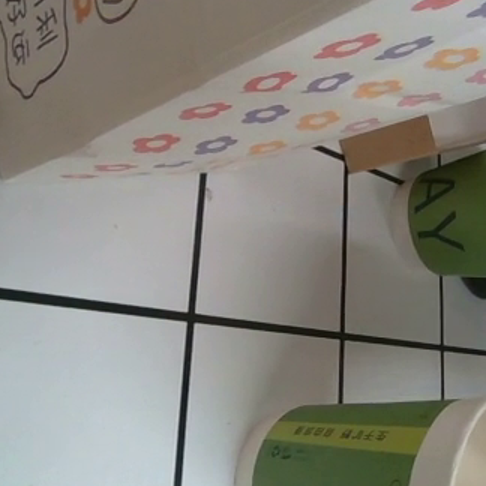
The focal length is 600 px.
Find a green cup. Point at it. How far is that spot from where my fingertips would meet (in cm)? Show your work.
Where the fingertips would meet: at (267, 437), depth ≈ 9.4 cm
Green cup: at (468, 213), depth ≈ 31.9 cm
Ahead = object depth - fingertip depth = 31.9 - 9.4 = 22.5 cm
Right of the fingertips ≈ 11.2 cm
Down from the fingertips ≈ -3.8 cm
Total distance = sqrt(ahead^2 + right^2 + down^2) = sqrt(22.5^2 + 11.2^2 + (-3.8)^2) = 25.4 cm
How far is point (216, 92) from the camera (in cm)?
13.7
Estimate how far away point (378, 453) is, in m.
0.205
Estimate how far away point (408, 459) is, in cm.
19.4
